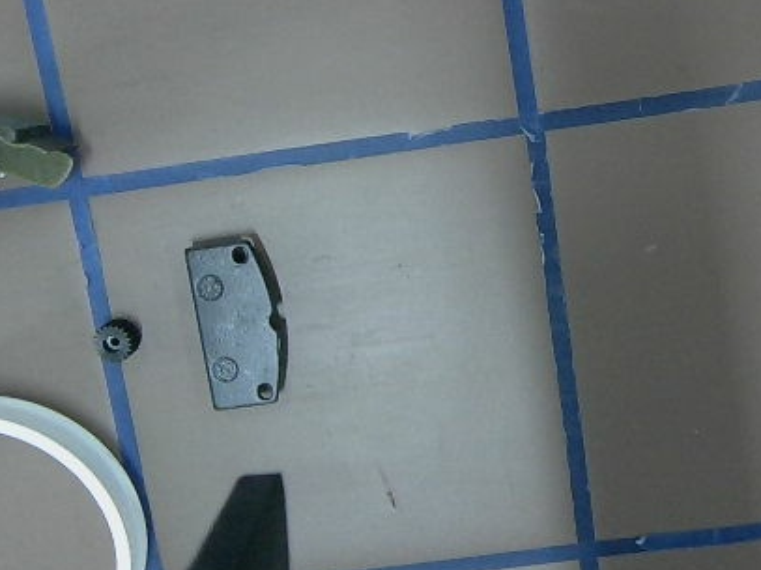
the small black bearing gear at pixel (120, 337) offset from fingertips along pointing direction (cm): 28
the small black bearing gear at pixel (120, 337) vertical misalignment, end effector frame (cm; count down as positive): 6
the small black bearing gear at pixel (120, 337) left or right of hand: left
